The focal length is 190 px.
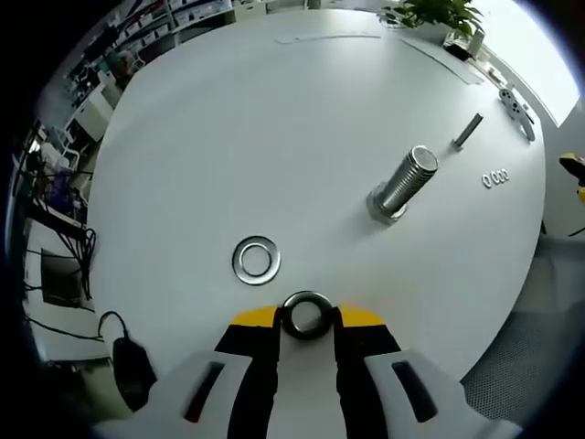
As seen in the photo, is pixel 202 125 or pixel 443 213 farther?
pixel 202 125

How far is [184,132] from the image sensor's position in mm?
187

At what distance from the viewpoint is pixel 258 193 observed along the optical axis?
155 mm

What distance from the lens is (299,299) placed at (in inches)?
4.95

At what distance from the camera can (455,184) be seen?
156mm

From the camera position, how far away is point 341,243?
0.140 metres

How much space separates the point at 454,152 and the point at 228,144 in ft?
0.853

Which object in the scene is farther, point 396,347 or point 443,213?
point 443,213

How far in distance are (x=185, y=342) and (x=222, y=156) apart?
6.82 inches

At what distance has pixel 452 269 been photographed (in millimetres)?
129

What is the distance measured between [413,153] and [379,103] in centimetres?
15.9

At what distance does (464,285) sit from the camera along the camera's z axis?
12.3cm

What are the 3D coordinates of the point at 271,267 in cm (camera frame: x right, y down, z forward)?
(-2.3, 3.2, 13.5)

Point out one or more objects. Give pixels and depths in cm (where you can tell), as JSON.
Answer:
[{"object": "thinner grey bolt", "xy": [467, 131]}, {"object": "thick silver metal ring washer", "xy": [306, 314]}, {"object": "round white bench", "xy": [275, 119], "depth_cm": 18.4}, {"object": "large threaded steel stud", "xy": [400, 182], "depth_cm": 10.3}]

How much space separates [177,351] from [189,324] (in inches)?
1.34

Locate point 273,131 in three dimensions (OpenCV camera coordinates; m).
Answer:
(-0.031, -0.092, 0.178)

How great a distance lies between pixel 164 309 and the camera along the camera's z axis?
0.123 m

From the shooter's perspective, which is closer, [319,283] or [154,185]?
[319,283]
